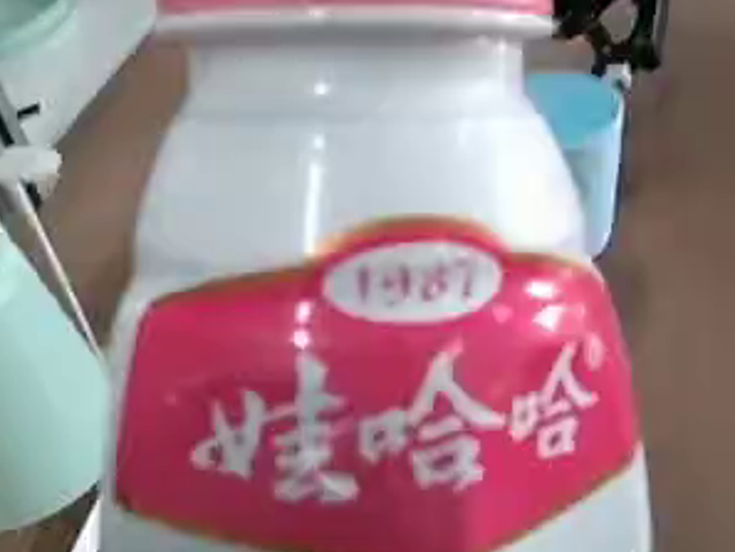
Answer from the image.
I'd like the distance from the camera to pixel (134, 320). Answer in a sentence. Seen from the camera, pixel (134, 320) lies at a depth of 8.6 centimetres.
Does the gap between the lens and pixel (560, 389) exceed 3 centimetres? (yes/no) yes
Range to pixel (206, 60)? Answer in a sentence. The depth at pixel (206, 60) is 8.8 centimetres.
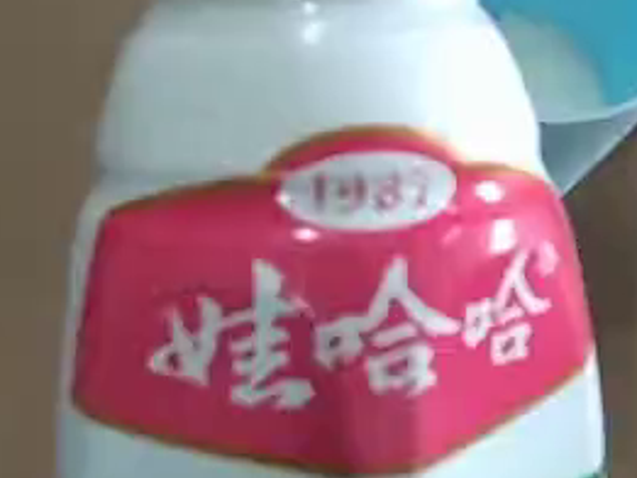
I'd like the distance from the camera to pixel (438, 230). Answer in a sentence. Seen from the camera, pixel (438, 230) lies at a depth of 7.6 centimetres.
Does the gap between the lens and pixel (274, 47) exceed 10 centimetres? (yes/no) no
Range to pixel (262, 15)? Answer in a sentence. The depth at pixel (262, 15) is 8.2 centimetres.
